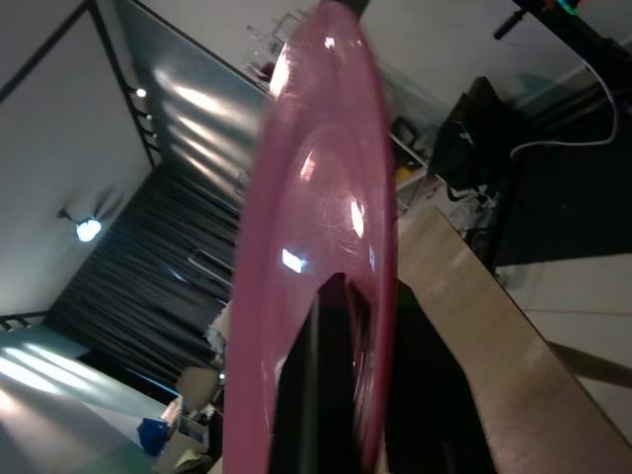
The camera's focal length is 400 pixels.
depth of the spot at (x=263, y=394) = 180 mm
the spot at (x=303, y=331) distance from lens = 79 mm
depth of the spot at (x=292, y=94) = 179 mm
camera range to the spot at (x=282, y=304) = 180 mm
